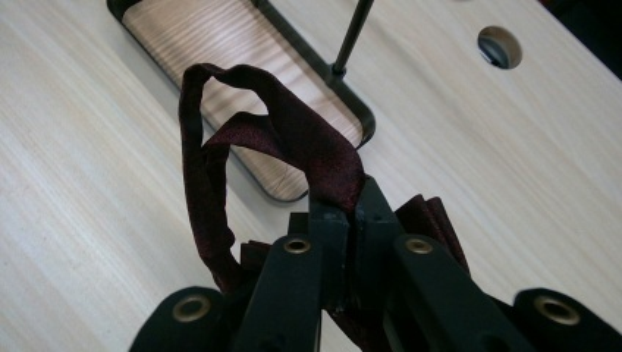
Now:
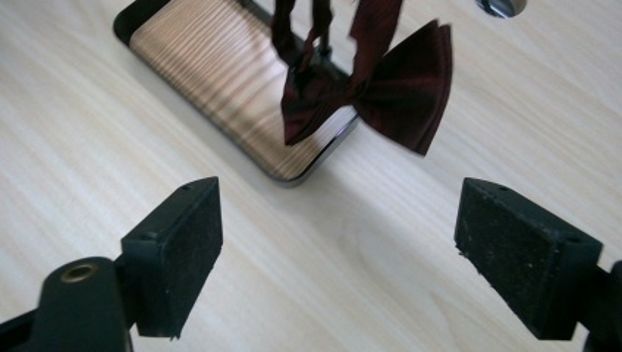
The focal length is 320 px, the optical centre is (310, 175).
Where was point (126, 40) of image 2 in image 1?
[119, 15]
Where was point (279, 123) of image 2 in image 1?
hidden
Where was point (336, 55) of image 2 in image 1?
[348, 77]
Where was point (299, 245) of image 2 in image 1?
hidden
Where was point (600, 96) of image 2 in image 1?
[574, 157]
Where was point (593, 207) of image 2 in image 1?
[560, 260]
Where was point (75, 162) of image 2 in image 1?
[34, 143]
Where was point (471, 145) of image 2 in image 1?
[462, 187]
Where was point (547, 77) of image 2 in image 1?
[533, 131]
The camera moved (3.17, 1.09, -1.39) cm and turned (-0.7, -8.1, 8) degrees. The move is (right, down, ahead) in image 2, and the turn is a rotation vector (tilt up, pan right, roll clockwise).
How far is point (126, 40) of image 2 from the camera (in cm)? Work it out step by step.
Match in image 1: (119, 15)
Lens distortion: small
With the camera's turn undone = (119, 15) rotated by (0.7, 8.1, -8) degrees = (156, 45)
Disparity in x = 156 - 126 = 30 px
Pixels from centre = 156 - 310 = -154 px
Depth = (focal length · move right - pixels from centre · move ahead) / disparity = (320 · 3.17 - (-154) · (-1.39)) / 30 = (1014.4 - 214.06) / 30 = 800.34 / 30 = 26.7 cm
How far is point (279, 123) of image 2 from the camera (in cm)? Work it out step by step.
Match in image 1: hidden, so can't triangulate
Depth by eye ≈ 25.5 cm
